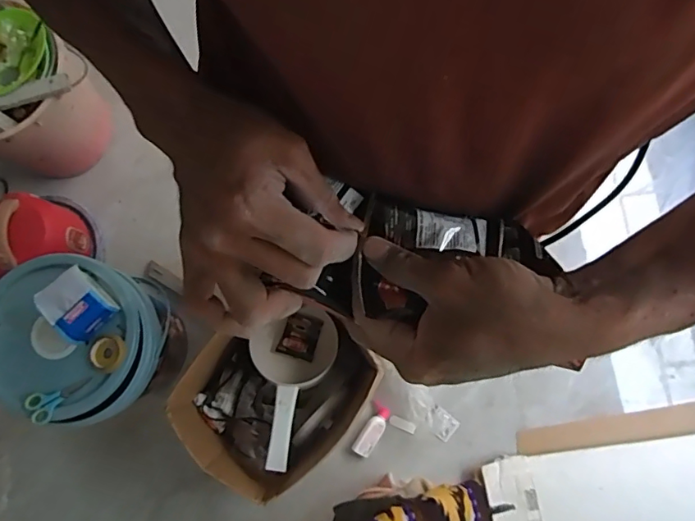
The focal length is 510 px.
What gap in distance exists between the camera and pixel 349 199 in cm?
33.7

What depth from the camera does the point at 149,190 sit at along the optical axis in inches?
52.15

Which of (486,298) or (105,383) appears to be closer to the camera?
(486,298)

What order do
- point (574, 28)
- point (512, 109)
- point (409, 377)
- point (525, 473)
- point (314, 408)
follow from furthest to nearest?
point (525, 473) > point (314, 408) > point (409, 377) > point (512, 109) > point (574, 28)

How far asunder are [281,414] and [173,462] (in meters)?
0.41

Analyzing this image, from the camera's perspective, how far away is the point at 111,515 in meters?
1.22

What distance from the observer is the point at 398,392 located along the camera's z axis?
123.2cm

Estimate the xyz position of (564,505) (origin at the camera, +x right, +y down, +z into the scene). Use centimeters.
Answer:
(50.0, 56.5, 120.7)

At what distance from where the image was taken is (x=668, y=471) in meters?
1.24

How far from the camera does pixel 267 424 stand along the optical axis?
118.9 cm

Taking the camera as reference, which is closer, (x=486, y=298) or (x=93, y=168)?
(x=486, y=298)

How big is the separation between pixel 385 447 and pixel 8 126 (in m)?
1.10

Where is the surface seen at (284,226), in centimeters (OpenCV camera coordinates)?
(-3.4, -1.8, 26.9)

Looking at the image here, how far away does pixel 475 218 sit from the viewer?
348 mm

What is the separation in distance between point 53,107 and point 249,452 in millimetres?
869

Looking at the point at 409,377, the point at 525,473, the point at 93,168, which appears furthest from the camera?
the point at 93,168

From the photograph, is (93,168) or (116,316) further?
(93,168)

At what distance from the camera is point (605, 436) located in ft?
4.19

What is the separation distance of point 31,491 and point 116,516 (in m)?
0.21

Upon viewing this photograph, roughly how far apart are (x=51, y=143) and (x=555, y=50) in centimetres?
120.2

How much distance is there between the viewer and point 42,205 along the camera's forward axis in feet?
3.81

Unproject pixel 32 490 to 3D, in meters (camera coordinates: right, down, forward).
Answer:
(-0.761, 0.555, 1.183)

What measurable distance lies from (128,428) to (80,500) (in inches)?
7.98
